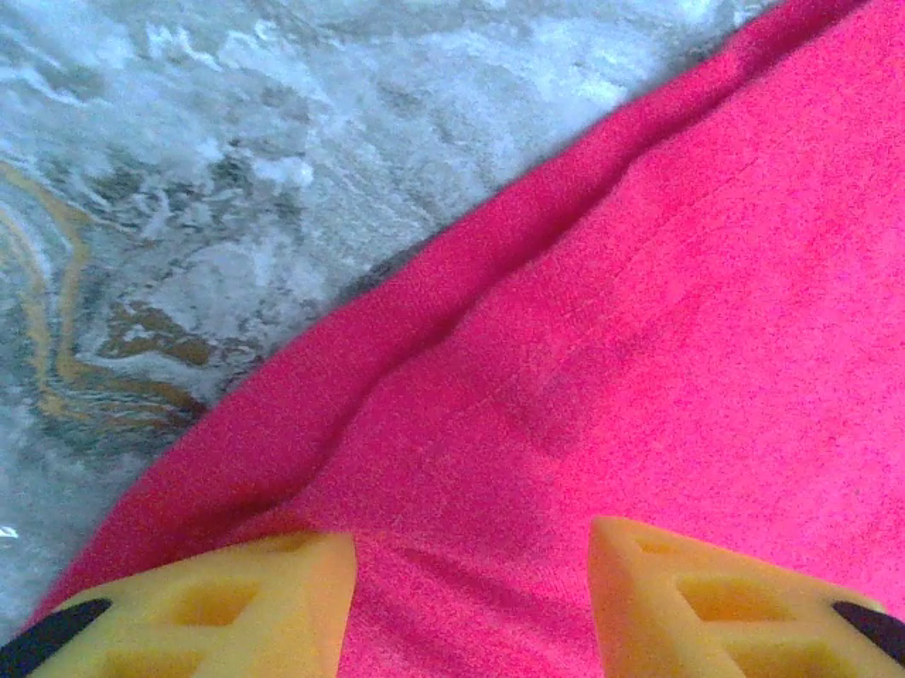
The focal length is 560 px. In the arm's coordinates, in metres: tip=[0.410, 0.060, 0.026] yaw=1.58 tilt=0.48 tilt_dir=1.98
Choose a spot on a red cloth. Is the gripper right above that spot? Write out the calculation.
Red cloth: pixel (658, 335)
Going straight down, the gripper lands at: (450, 527)
Offset right in the picture ≈ 0.048 m
Offset up in the picture ≈ 0.029 m
Picture right, in the arm's axes = (cos(yaw), sin(yaw)) = (cos(1.58), sin(1.58)) = (-0.009, 1.000)
Picture up, in the arm's axes = (-sin(yaw), cos(yaw)) = (-1.000, -0.009)
Move = offset right · picture right + offset up · picture up = 0.048 · (-0.009, 1.000) + 0.029 · (-1.000, -0.009) = (-0.029, 0.048) m
New position = tip + move = (0.410, 0.060) + (-0.029, 0.048) = (0.381, 0.108) m
Length of the move = √((-0.029)² + 0.048²) = 0.056 m
Lined up (within 0.02 m)? 0.056 ≥ 0.02, so no
